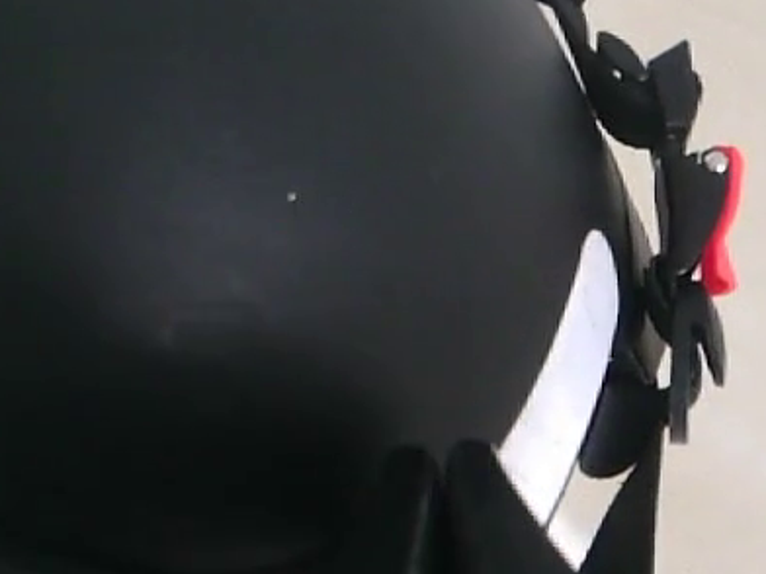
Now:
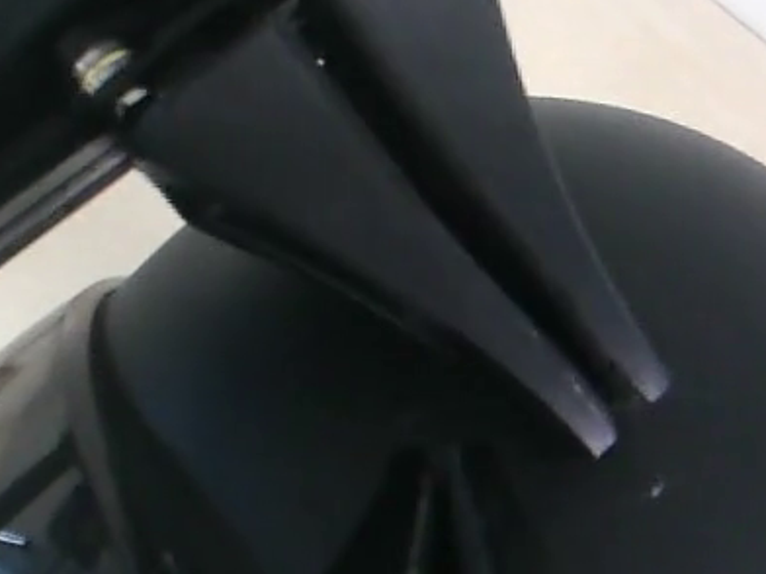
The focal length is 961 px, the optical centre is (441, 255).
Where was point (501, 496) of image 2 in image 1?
on the gripper
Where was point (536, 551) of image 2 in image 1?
on the gripper
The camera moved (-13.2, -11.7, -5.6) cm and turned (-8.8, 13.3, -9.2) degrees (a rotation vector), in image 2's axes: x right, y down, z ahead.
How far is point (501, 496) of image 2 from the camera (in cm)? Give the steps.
Same point in image 1: it moves with the camera, so can't triangulate
Depth ≈ 10.1 cm
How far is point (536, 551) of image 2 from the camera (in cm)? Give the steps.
Same point in image 1: it moves with the camera, so can't triangulate
Depth ≈ 8.9 cm
